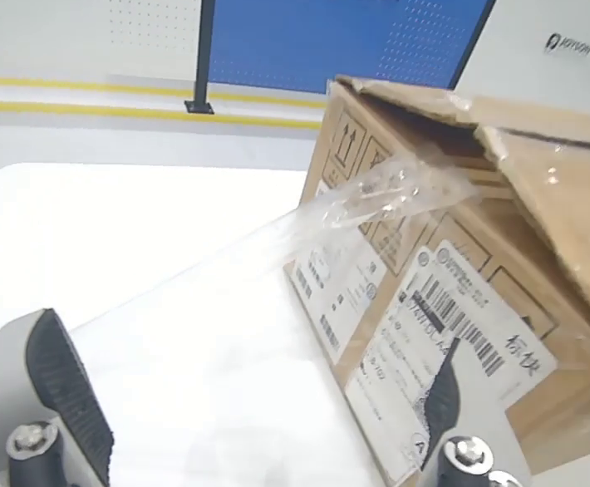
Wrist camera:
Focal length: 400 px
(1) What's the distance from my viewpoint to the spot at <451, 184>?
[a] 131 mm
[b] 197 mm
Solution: [b]
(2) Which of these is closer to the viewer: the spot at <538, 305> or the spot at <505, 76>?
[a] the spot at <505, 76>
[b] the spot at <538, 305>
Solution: [b]
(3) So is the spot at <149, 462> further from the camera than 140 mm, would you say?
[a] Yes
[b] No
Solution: [a]
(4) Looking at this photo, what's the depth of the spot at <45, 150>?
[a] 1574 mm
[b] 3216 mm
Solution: [a]
